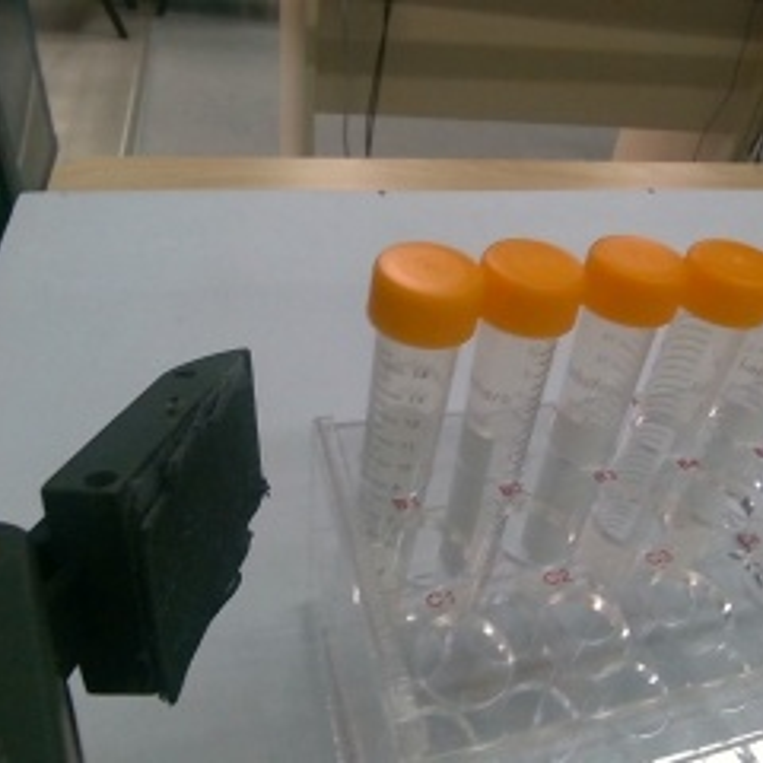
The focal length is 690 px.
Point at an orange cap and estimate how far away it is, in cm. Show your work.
Pixel: (424, 306)
Edges: (374, 284), (477, 305)
Size in the image = sqrt((477 - 374)**2 + (305 - 284)**2) = 105 px
True size ~ 2.0 cm
Distance from the camera = focal length * true size / size in the image = 690 * 2.0 / 105 = 13.1 cm
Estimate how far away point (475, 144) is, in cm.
245.6
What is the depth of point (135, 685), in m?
0.068
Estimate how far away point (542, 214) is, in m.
0.442
